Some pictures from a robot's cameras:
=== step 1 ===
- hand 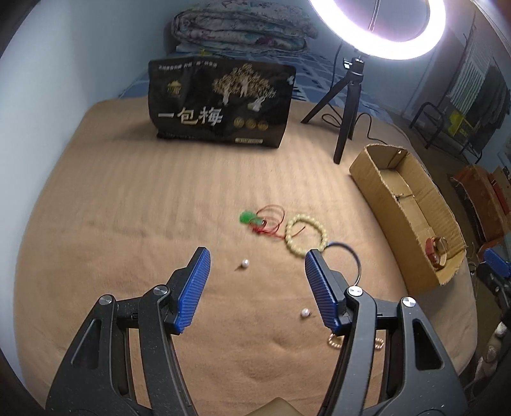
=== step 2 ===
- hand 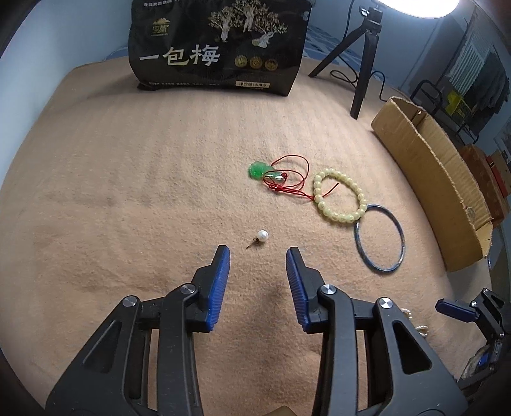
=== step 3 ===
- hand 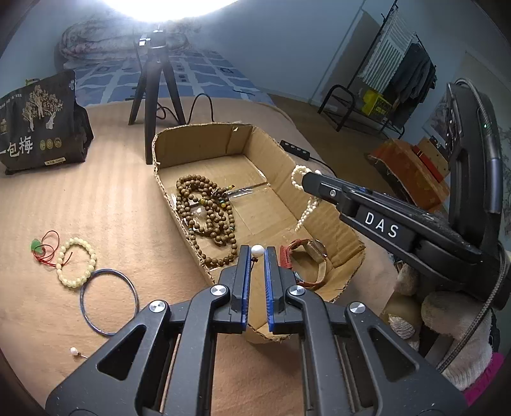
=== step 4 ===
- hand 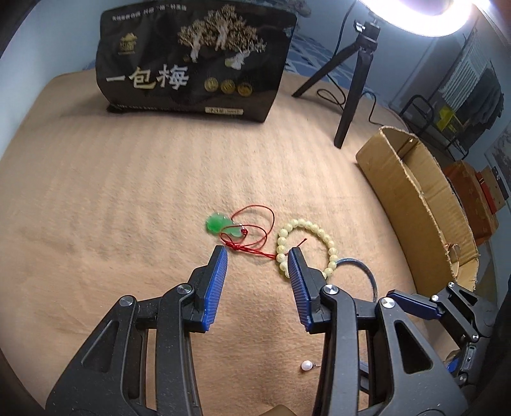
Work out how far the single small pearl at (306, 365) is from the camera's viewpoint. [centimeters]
10.8
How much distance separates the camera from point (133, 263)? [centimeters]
12.4
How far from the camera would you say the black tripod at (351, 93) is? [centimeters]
22.7
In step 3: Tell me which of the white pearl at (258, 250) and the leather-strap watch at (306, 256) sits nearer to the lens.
white pearl
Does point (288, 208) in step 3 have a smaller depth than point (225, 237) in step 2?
no
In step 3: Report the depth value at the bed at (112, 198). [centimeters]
20.5
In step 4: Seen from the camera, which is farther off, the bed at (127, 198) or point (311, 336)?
bed at (127, 198)
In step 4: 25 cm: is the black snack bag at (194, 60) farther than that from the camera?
no
